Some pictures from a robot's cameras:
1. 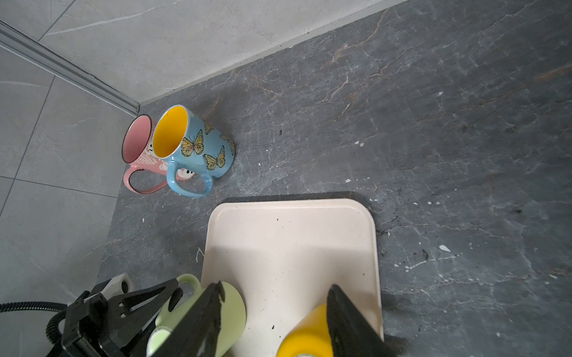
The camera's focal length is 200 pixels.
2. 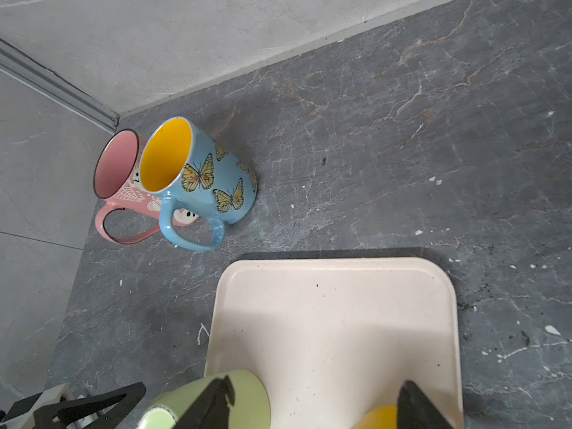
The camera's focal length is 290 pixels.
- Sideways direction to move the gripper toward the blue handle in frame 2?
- left
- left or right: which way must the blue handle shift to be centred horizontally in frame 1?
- right
